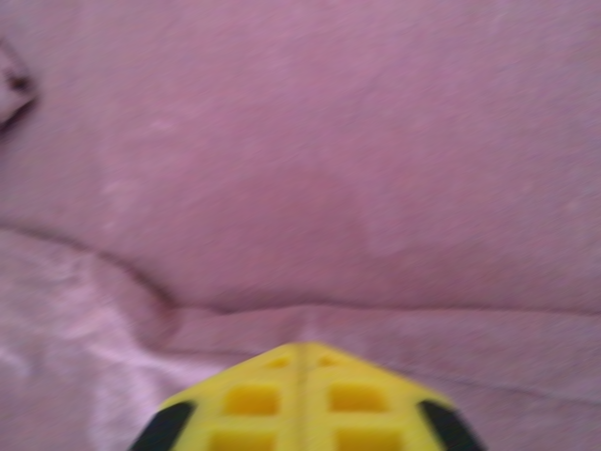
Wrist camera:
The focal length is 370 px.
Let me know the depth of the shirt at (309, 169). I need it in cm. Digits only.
13.4
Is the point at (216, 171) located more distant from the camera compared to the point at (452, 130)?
yep
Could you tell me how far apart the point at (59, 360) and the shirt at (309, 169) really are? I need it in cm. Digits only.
13.8
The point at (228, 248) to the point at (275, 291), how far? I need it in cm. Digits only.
2.5
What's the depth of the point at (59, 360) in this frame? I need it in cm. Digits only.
16.0
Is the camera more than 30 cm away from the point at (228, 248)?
nope
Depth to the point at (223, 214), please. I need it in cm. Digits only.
14.3
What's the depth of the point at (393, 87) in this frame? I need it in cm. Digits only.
12.7
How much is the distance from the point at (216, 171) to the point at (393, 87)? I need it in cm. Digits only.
7.3
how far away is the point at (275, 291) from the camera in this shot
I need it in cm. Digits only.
13.3
